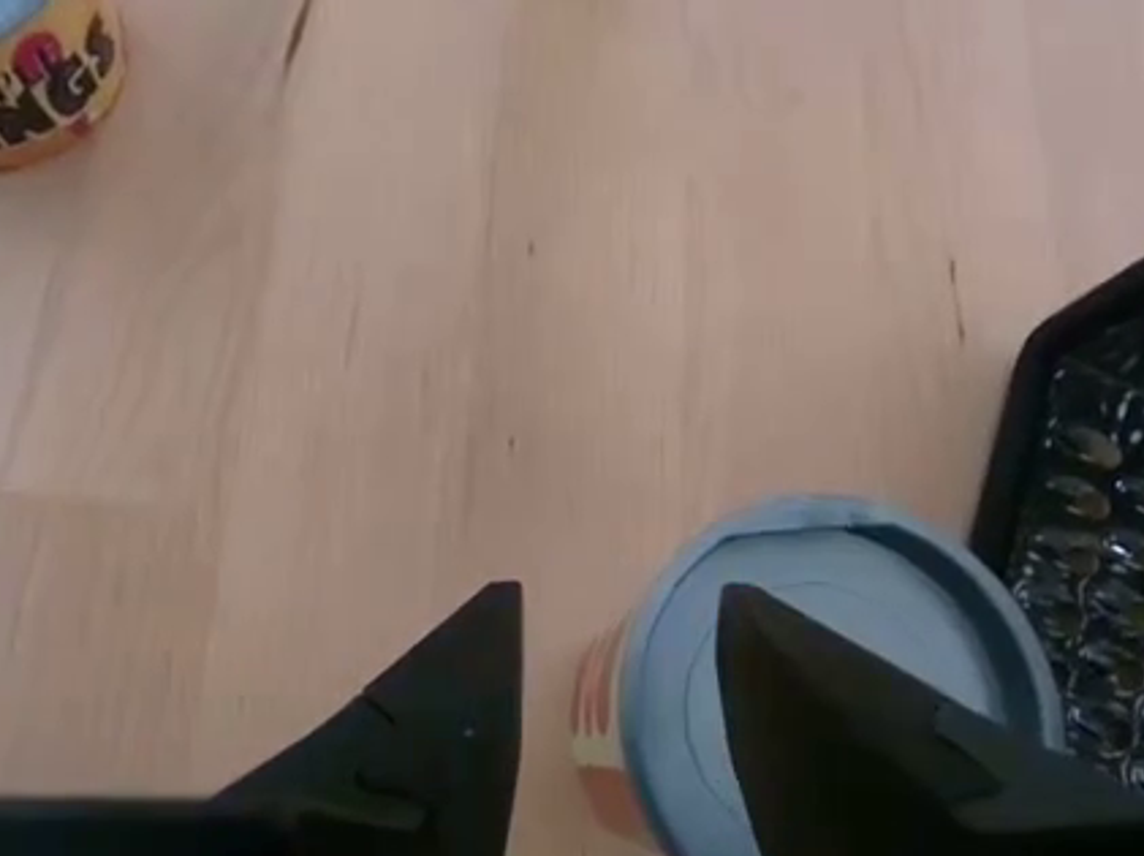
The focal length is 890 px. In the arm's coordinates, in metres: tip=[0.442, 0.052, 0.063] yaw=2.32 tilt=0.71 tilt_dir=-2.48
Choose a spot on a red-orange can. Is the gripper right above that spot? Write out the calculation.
Red-orange can: pixel (930, 631)
Where the gripper would land: (623, 638)
Offset right in the picture ≈ 0.042 m
Offset up in the picture ≈ 0.001 m
Picture right, in the arm's axes = (cos(yaw), sin(yaw)) = (cos(2.32), sin(2.32)) = (-0.681, 0.732)
Picture up, in the arm's axes = (-sin(yaw), cos(yaw)) = (-0.732, -0.681)
Move = offset right × picture right + offset up × picture up = 0.042 × (-0.681, 0.732) + 0.001 × (-0.732, -0.681) = (-0.029, 0.030) m
Goal = tip + move = (0.442, 0.052) + (-0.029, 0.030) = (0.413, 0.082) m
Distance to move = √((-0.029)² + 0.030²) = 0.042 m
Lined up (within 0.02 m)? 0.042 ≥ 0.02, so no
